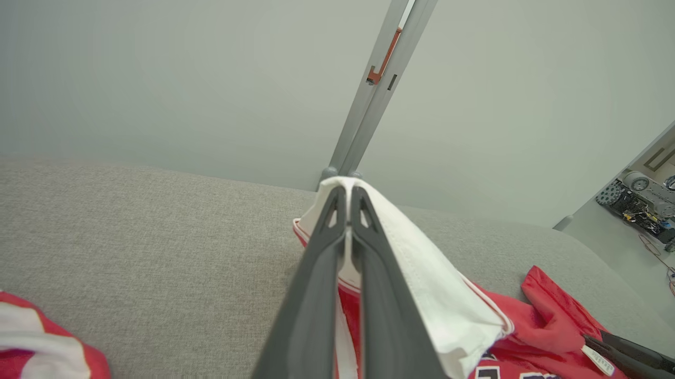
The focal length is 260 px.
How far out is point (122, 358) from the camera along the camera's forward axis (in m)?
0.16

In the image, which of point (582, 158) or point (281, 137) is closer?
point (281, 137)

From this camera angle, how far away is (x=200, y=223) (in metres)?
0.26

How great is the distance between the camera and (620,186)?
2108 millimetres

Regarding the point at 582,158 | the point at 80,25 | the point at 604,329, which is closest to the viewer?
the point at 604,329

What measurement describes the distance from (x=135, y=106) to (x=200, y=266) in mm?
454

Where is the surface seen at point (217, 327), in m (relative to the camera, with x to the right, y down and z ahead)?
(-0.090, 0.110, 0.190)

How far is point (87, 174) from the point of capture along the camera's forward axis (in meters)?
0.27

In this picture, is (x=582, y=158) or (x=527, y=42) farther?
(x=582, y=158)

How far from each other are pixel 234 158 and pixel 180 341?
0.48 meters

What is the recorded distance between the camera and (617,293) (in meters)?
0.43

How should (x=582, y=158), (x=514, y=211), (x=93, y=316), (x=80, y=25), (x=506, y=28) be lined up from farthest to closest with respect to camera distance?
(x=514, y=211) → (x=582, y=158) → (x=506, y=28) → (x=80, y=25) → (x=93, y=316)

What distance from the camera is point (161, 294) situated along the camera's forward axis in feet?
0.64

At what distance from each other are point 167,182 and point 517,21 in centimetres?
70.1

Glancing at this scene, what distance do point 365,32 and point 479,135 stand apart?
41.5 centimetres

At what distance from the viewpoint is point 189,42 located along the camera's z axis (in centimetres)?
44.9

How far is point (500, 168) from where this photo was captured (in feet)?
2.55

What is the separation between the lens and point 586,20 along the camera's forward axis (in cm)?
53.9

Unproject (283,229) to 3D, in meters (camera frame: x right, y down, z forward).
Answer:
(-0.060, 0.054, 0.288)

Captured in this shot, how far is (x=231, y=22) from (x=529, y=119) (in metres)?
0.75

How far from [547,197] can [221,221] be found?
3.580 feet

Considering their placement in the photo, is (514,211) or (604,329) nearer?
(604,329)

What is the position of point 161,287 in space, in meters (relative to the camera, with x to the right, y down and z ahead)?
(-0.140, 0.084, 0.199)
